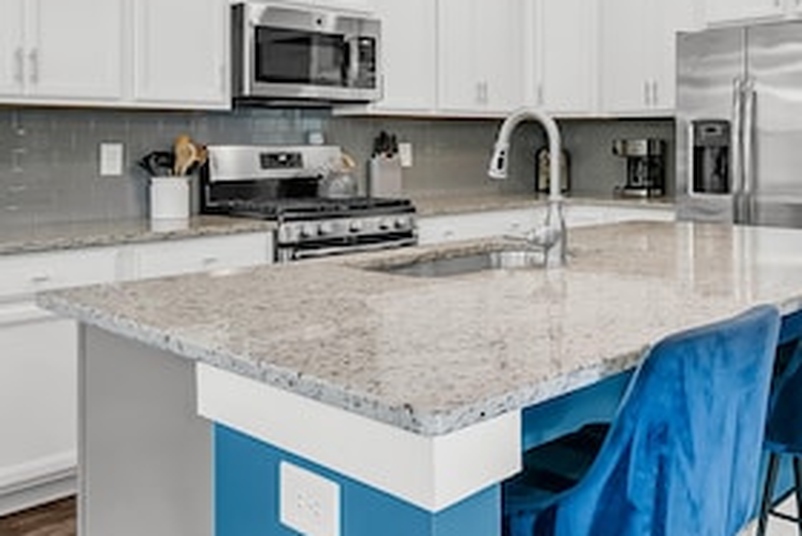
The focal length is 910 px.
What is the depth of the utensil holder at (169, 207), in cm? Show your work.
Edges: (169, 174), (169, 232)
Actual size ≈ 24.1 cm
Size in pixels = 232 − 174 = 58 px
Depth = focal length × actual size / size in pixels = 910 × 24.1 / 58 = 378.1 cm
